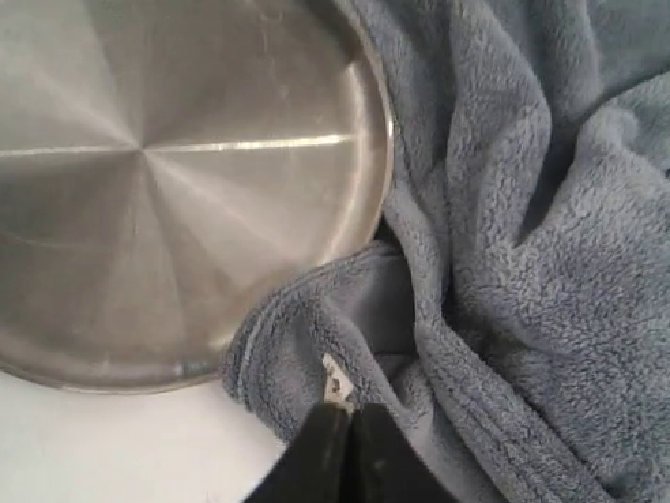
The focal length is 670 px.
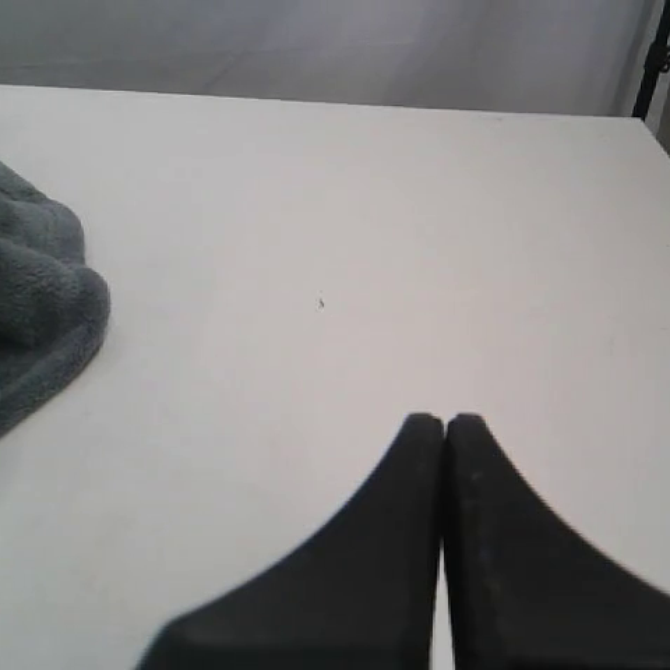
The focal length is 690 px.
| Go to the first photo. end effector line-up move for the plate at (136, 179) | left: 0.103m, then up: 0.011m |
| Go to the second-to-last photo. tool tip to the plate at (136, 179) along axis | 0.245m |
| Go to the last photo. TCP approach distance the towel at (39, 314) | 0.212m |
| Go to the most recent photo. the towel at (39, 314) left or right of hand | left |
